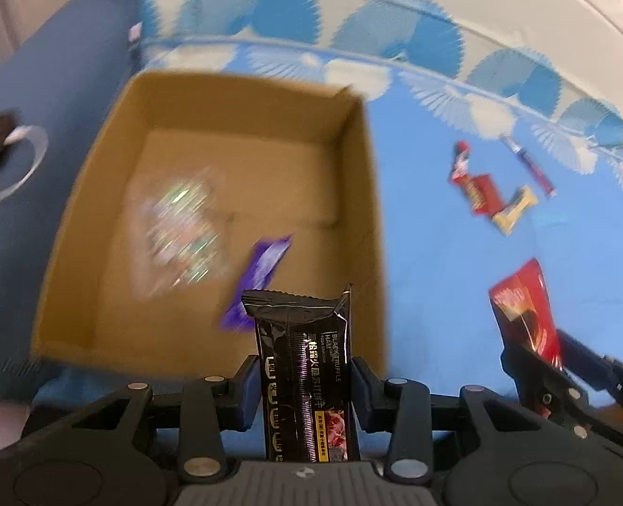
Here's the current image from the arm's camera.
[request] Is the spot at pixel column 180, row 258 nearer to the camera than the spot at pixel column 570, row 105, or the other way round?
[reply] spot at pixel column 180, row 258
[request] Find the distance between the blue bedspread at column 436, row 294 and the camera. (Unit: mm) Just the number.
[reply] 426
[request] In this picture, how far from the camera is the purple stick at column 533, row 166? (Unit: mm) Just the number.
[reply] 582
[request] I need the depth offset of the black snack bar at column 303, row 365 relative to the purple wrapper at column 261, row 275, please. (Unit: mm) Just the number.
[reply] -204
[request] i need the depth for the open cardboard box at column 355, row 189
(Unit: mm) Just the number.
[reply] 372
